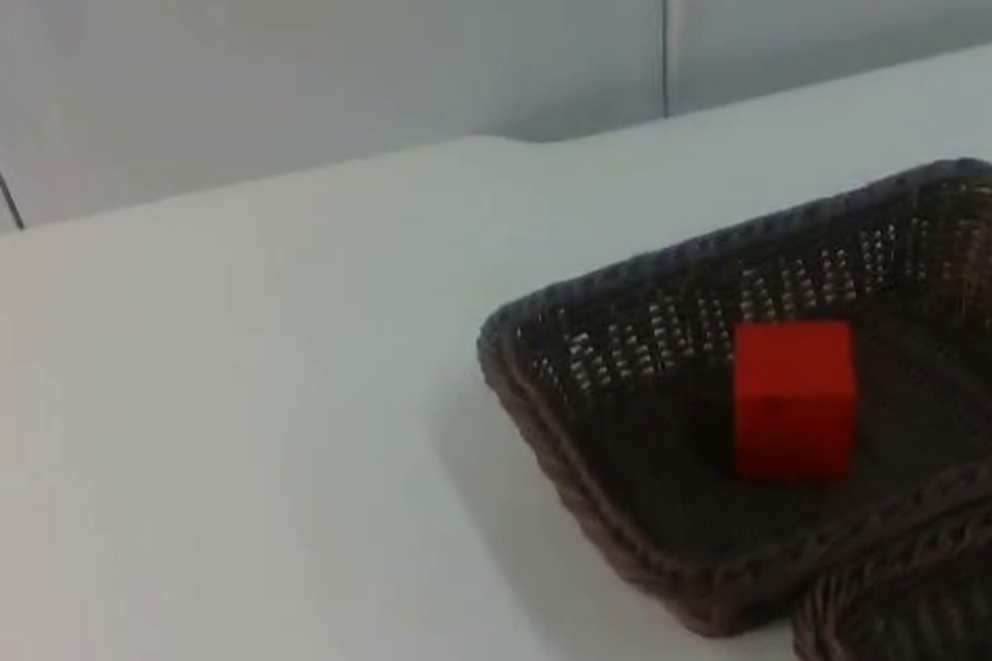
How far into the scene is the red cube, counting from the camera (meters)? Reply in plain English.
The camera is 0.522 m from the red cube.
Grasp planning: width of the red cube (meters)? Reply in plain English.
Something like 0.050 m.
